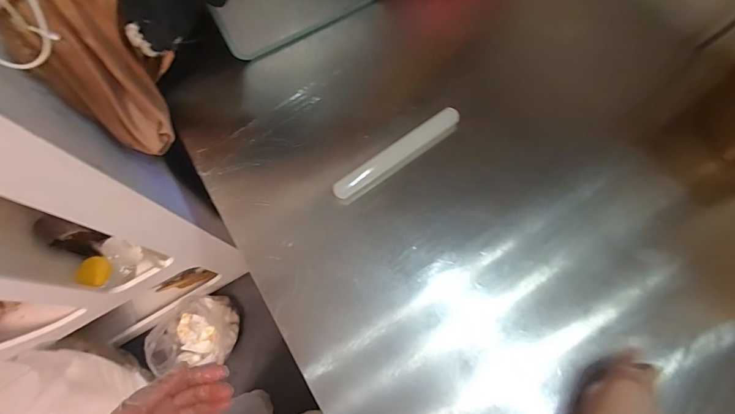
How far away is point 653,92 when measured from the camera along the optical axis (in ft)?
2.570

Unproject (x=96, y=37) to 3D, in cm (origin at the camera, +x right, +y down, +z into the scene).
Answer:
(-35.7, -22.3, 49.4)

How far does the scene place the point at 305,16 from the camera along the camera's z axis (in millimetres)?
660

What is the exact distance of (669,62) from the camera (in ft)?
2.382

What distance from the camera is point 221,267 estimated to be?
1.259 m

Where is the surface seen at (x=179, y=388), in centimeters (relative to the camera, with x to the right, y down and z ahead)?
(-18.6, 17.9, 37.1)

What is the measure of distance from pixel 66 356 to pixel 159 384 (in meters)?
0.945

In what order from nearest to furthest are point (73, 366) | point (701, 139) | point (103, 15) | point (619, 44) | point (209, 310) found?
point (103, 15) < point (701, 139) < point (619, 44) < point (73, 366) < point (209, 310)

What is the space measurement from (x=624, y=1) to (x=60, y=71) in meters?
1.031

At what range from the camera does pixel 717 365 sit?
2.623ft

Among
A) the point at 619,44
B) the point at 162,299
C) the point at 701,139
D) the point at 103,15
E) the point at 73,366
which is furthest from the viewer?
the point at 162,299

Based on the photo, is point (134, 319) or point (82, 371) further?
point (134, 319)

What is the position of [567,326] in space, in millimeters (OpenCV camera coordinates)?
(840, 503, 1577)

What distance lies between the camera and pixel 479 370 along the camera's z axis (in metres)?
2.028

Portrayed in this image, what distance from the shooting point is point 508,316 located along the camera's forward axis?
1892 mm

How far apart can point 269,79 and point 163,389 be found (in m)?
0.531

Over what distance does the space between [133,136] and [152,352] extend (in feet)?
2.700

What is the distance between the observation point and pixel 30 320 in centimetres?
100.6

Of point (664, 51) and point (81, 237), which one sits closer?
point (664, 51)

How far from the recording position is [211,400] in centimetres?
37.2

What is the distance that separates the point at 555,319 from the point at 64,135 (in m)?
1.768

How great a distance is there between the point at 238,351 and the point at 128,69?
1023mm

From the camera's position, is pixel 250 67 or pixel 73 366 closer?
pixel 250 67
